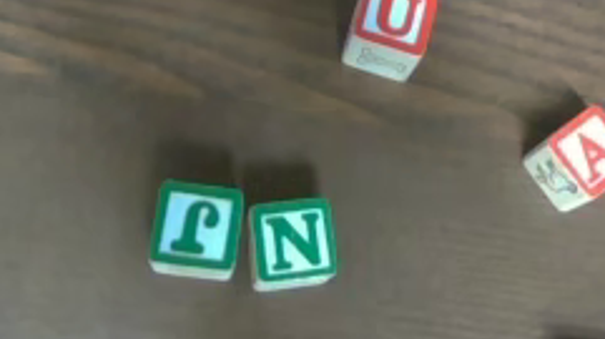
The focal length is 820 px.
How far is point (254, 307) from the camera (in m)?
0.319
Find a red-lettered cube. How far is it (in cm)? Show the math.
Pixel: (581, 161)
Edge pixels: (560, 132), (604, 190)
Span in the image = √((604 − 560)² + (190 − 132)²) = 73 px
Physical span ≈ 2.9 cm
Depth = focal length × physical span ÷ span in the image = 820 × 2.9 ÷ 73 = 32.6 cm
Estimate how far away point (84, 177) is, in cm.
31.9
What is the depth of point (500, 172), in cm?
35.5
